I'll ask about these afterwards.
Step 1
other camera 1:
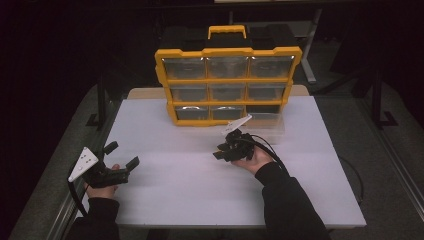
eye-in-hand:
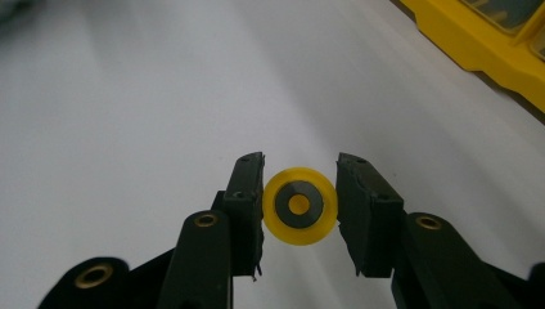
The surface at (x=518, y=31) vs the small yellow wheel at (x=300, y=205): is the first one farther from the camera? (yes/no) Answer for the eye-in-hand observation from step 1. yes
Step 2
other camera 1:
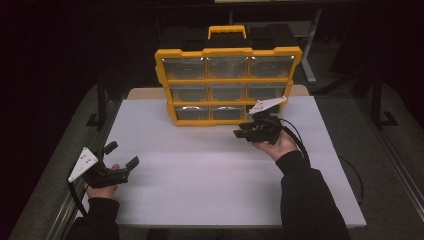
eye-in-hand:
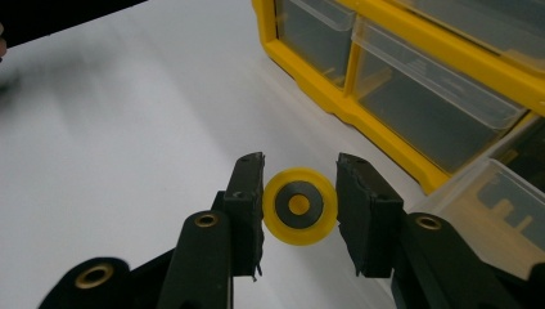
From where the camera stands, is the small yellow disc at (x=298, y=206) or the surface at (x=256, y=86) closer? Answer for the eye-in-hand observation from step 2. small yellow disc at (x=298, y=206)
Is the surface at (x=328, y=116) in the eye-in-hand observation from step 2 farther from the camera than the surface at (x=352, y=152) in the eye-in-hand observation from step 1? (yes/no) yes
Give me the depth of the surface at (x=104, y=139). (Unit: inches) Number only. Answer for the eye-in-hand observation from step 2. 11.6
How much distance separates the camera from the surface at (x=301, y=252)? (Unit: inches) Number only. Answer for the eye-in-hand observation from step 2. 8.3
